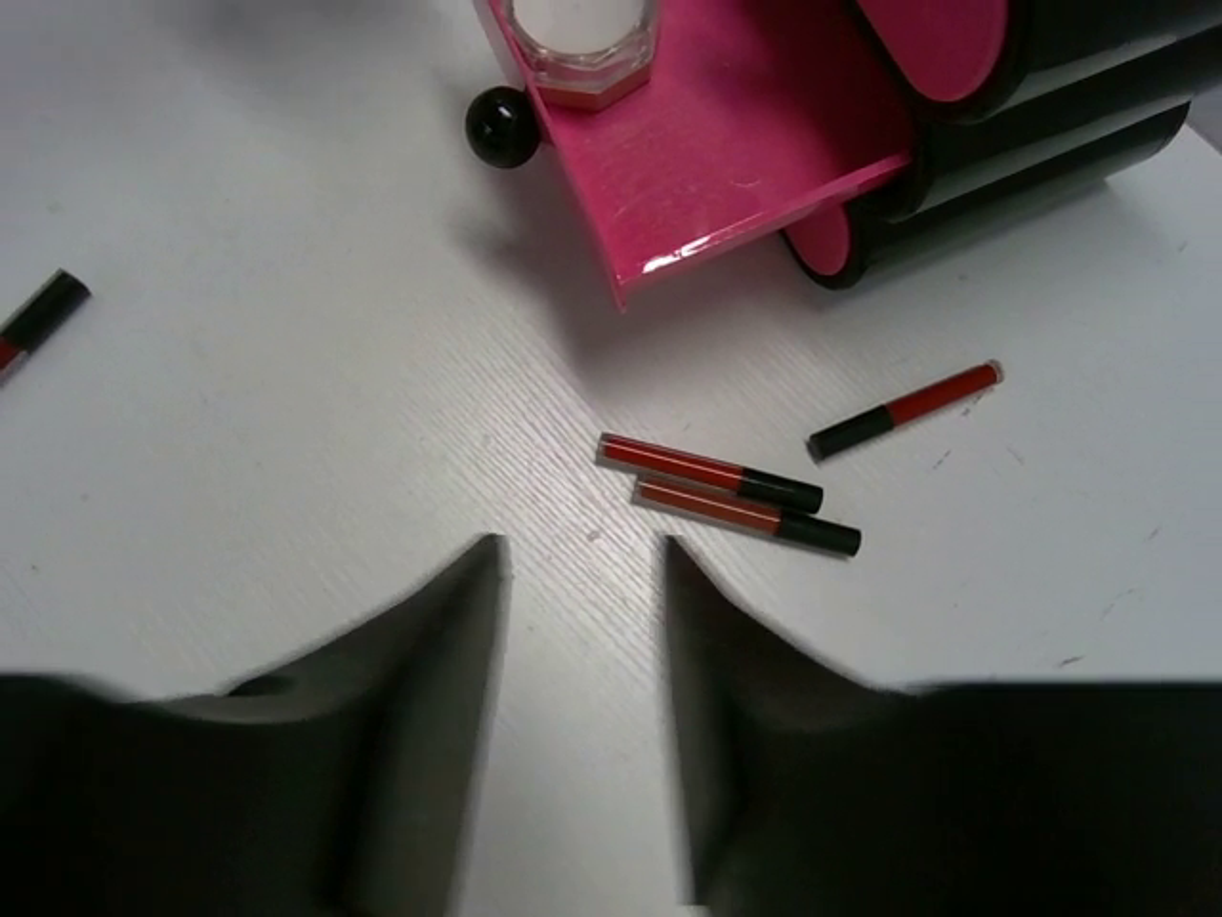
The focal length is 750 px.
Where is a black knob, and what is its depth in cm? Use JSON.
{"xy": [503, 128], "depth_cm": 28.9}
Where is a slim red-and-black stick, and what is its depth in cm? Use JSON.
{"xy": [854, 430], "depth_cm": 34.8}
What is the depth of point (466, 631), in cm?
11.0
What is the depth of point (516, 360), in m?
0.352
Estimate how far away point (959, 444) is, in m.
0.362
